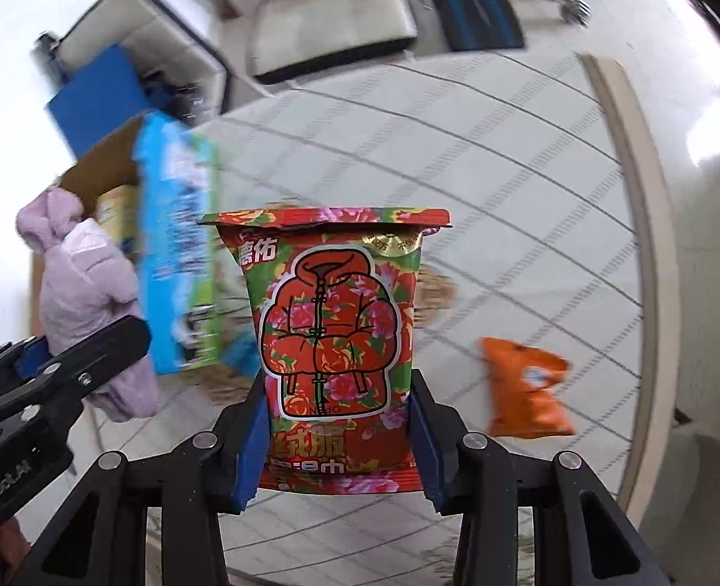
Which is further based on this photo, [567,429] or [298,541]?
[298,541]

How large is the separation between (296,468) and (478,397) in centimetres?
20.3

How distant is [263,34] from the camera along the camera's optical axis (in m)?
0.658

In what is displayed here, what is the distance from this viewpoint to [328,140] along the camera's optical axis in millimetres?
305

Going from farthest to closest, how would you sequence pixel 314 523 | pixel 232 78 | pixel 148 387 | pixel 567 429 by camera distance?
1. pixel 232 78
2. pixel 314 523
3. pixel 567 429
4. pixel 148 387

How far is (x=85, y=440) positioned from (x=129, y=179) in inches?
22.25

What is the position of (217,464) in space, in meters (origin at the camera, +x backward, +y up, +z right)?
(-0.079, -0.050, -0.040)

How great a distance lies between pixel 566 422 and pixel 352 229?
0.827 ft

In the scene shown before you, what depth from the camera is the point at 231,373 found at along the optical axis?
0.343 metres

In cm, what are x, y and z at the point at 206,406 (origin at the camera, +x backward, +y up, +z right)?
(-35.5, -13.9, -18.5)

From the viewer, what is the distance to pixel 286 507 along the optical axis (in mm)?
328

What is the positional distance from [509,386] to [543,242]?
0.413 ft

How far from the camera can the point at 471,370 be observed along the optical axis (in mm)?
273

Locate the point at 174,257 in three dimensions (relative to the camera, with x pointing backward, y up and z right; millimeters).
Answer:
(-287, 35, -181)

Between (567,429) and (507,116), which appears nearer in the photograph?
(567,429)

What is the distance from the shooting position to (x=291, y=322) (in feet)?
0.381

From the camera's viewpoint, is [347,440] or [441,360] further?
[441,360]

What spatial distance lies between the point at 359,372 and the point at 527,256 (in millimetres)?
209

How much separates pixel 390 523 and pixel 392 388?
27.6 cm

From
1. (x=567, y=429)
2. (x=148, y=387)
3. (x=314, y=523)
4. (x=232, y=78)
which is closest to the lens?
(x=148, y=387)

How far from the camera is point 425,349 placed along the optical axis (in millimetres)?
284

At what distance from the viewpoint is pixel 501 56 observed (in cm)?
25.1

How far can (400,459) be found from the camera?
0.115m
